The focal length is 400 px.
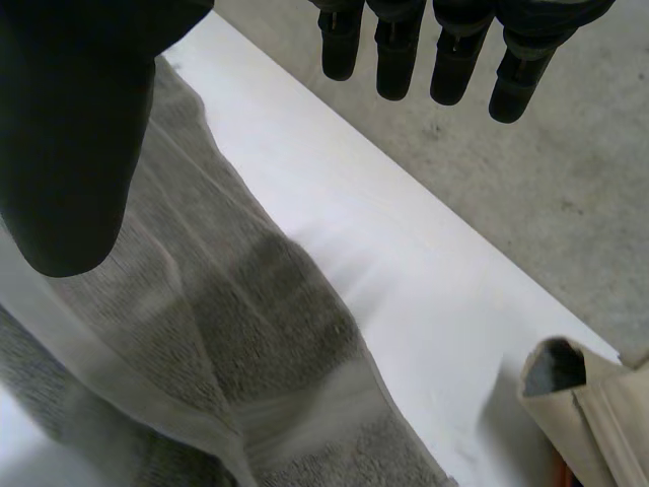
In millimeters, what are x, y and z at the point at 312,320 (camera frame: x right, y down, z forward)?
(-5, 53, 266)

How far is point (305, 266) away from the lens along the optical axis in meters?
0.30

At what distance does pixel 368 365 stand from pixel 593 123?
44.5 centimetres

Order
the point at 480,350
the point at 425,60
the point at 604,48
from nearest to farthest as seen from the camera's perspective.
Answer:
1. the point at 480,350
2. the point at 604,48
3. the point at 425,60

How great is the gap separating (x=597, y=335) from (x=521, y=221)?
201 mm

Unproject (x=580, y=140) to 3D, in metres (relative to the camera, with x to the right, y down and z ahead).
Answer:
(0.332, -0.127, 0.506)

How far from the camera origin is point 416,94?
583 millimetres

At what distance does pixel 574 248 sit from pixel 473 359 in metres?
0.32

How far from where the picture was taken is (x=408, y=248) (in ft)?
1.41

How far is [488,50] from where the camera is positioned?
521 mm

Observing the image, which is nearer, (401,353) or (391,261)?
(401,353)

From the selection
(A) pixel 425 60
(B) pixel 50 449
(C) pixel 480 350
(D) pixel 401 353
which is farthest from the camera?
(A) pixel 425 60

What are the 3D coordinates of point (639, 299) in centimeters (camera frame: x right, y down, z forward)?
(42.9, 8.0, 53.3)

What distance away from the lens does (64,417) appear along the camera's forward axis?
163 mm

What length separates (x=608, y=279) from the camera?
1.779ft

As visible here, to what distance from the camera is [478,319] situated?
400mm

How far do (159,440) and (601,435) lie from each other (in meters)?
0.21

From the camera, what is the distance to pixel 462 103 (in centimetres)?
55.8

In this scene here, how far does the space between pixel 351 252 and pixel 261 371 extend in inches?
6.50

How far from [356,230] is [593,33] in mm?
376

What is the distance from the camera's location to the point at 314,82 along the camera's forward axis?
0.65 m

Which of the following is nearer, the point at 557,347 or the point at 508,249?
the point at 557,347

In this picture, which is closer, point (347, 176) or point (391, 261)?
point (391, 261)
